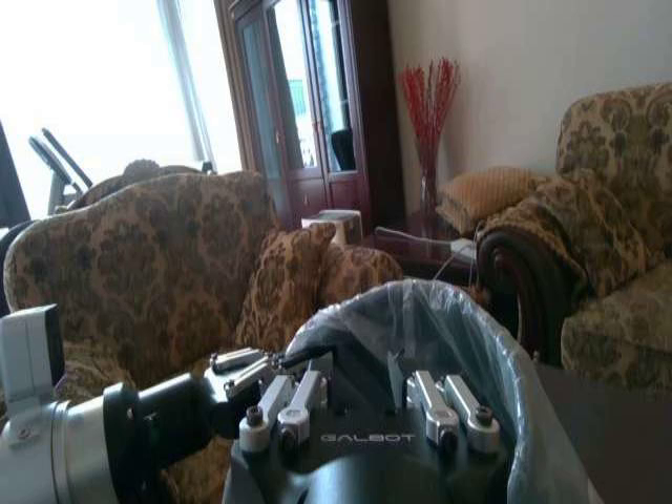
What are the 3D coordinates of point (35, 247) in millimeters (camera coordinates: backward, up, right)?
(-1107, 25, -993)

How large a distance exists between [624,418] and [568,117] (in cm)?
125.9

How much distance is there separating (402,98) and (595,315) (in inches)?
71.17

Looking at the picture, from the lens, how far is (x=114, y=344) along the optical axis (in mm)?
1207

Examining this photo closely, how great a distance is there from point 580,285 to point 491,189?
651 mm

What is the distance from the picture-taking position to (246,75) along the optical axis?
342.1 centimetres

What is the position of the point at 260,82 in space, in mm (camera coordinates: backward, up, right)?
(-3274, 1260, -752)

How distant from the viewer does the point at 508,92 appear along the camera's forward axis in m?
2.025

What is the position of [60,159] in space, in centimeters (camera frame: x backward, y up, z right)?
(-211.7, 46.1, -174.1)

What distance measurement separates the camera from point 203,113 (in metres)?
3.356

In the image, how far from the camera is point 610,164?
1478 mm

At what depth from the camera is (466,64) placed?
2.174 metres

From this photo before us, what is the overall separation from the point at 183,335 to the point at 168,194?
1.402 ft

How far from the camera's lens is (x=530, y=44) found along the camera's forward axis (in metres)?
1.890

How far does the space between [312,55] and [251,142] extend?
1.208m

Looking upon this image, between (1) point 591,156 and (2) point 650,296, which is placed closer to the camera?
(2) point 650,296

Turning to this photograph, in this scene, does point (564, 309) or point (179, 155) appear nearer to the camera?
point (564, 309)

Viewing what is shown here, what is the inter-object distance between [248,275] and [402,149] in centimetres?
161.9

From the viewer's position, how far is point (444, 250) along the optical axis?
1.735 metres

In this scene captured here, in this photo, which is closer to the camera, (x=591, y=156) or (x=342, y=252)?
(x=342, y=252)

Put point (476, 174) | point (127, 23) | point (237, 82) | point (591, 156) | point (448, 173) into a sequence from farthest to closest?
1. point (237, 82)
2. point (127, 23)
3. point (448, 173)
4. point (476, 174)
5. point (591, 156)

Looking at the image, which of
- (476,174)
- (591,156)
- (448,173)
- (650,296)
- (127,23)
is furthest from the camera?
(127,23)

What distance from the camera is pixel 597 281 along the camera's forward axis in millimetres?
1197
